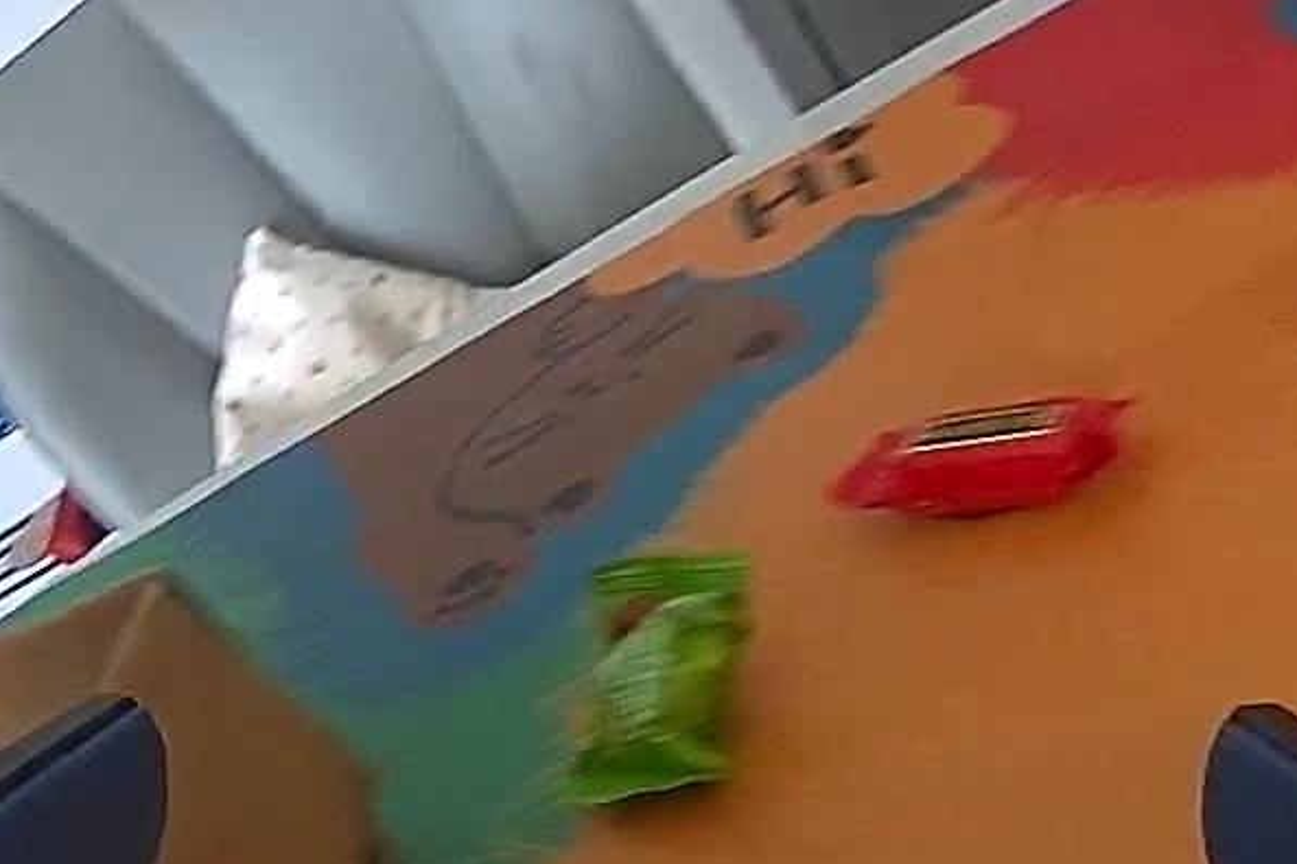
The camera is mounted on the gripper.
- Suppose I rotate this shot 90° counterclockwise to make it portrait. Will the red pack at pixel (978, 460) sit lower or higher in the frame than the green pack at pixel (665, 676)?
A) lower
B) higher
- B) higher
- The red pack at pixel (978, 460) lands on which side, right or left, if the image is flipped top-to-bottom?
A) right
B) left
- A) right
